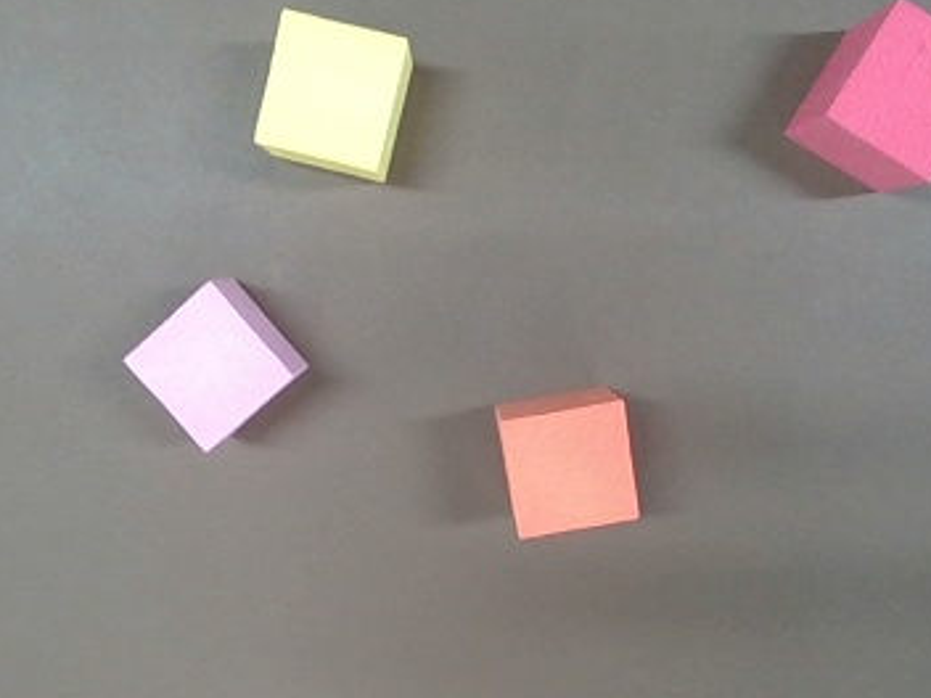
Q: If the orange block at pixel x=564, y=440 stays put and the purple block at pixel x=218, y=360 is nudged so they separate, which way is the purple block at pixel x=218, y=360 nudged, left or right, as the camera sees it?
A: left
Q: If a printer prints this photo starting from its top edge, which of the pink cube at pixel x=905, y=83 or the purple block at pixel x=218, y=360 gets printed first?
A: the pink cube
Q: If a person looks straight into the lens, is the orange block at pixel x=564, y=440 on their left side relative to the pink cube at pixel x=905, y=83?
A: no
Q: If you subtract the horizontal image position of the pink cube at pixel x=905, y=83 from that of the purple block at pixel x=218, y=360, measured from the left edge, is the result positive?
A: no
